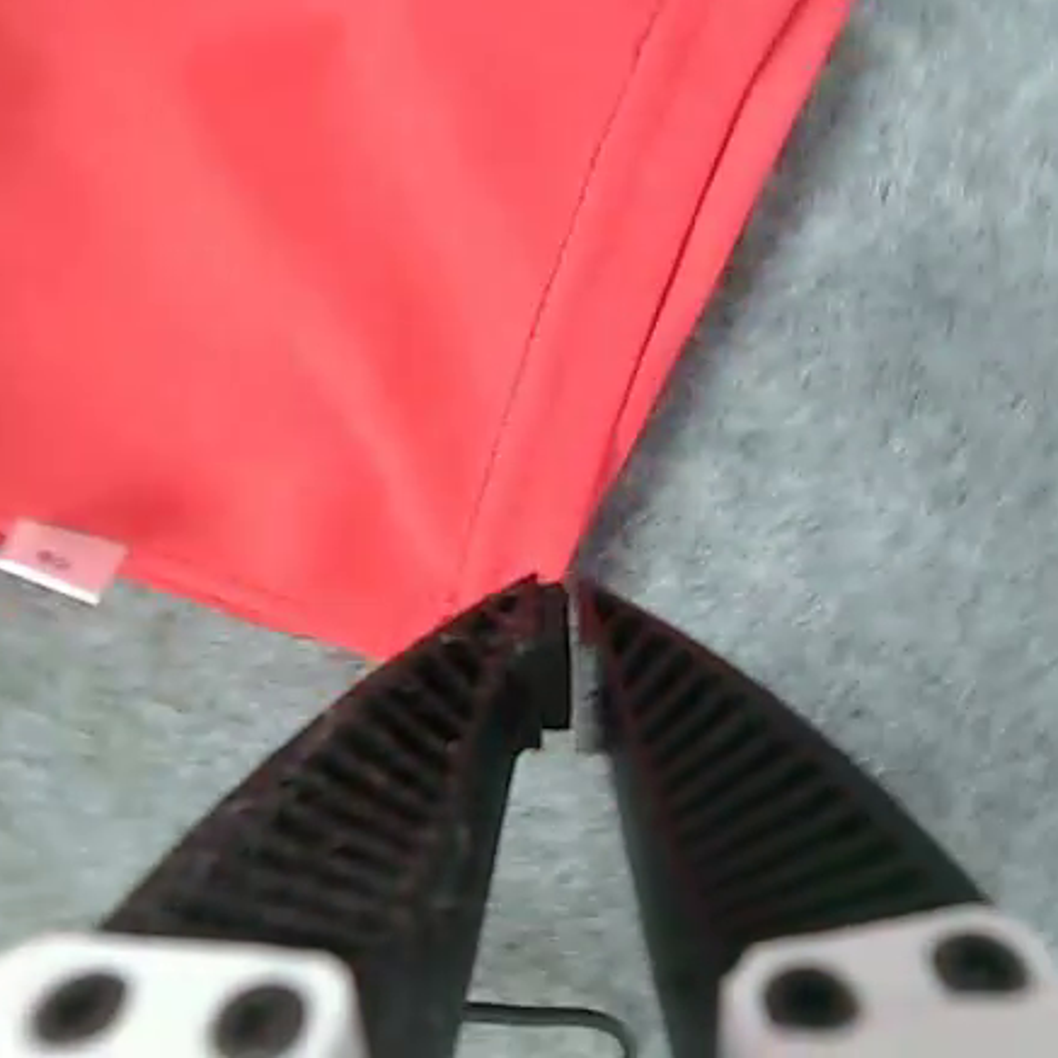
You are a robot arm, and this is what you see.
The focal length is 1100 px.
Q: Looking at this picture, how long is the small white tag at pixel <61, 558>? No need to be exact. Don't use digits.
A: Two centimetres.
